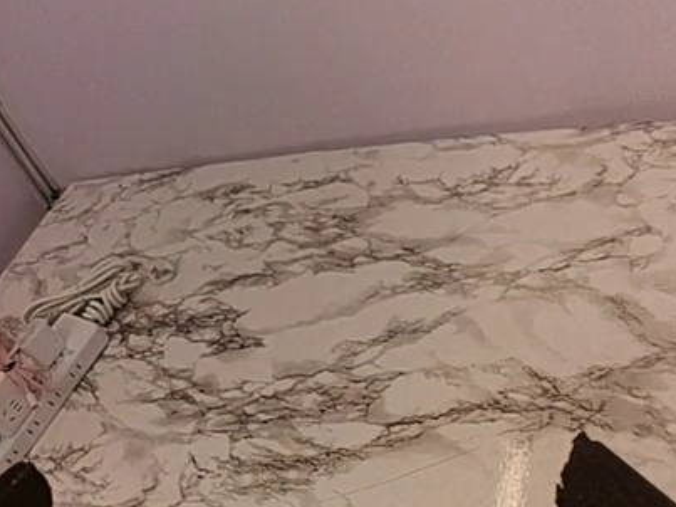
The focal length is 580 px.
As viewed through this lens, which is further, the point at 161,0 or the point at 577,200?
the point at 161,0

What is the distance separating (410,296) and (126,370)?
32.1 centimetres

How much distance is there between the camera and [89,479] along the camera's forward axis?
51.6 cm

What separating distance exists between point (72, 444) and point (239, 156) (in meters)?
0.485

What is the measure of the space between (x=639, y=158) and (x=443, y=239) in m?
0.246

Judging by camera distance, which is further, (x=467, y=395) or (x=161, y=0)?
(x=161, y=0)

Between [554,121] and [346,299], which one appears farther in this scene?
[554,121]

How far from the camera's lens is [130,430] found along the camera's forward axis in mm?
548

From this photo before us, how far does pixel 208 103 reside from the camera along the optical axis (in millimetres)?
800

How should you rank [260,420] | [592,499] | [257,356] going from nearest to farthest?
[592,499]
[260,420]
[257,356]

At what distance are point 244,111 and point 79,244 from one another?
329 mm

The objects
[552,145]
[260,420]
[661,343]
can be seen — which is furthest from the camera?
[552,145]

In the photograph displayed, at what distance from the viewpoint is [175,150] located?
34.81 inches

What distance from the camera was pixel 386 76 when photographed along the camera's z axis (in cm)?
69.7

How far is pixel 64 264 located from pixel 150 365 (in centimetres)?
30.4

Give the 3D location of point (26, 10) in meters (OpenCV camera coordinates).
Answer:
(-0.477, -0.368, 0.744)

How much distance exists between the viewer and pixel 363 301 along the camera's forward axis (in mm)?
580

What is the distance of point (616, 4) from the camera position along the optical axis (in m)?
0.548

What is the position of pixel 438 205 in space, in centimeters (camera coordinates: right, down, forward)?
(11.3, -5.3, 64.3)

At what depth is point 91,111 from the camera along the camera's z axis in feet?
2.850

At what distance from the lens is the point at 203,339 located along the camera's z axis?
61.1 cm

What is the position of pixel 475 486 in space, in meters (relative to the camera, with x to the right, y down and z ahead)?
(0.106, 0.178, 0.413)

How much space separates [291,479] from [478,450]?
0.512ft
